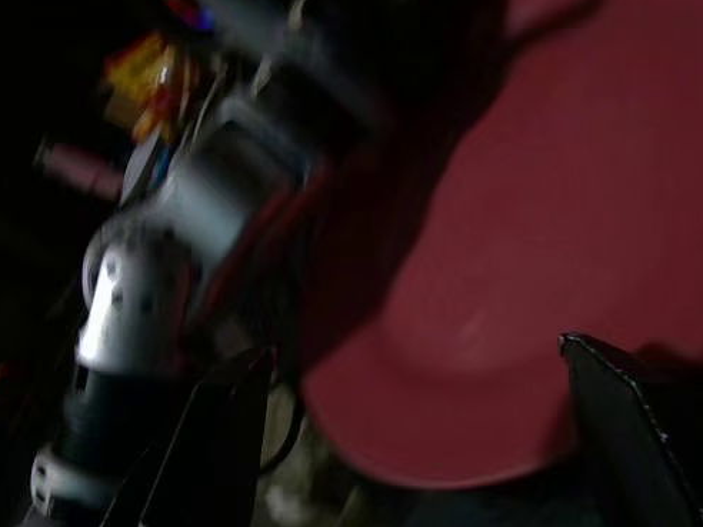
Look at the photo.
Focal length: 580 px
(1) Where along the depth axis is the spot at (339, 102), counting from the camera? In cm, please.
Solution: Approx. 22.6 centimetres
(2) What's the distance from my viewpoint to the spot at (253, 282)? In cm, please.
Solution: Approx. 24.5 centimetres
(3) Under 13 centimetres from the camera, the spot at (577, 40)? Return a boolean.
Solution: False
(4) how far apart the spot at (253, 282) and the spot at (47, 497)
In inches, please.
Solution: Approx. 4.8 inches
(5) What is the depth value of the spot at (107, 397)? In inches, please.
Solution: Approx. 9.1 inches
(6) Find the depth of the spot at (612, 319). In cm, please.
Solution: Approx. 12.8 centimetres
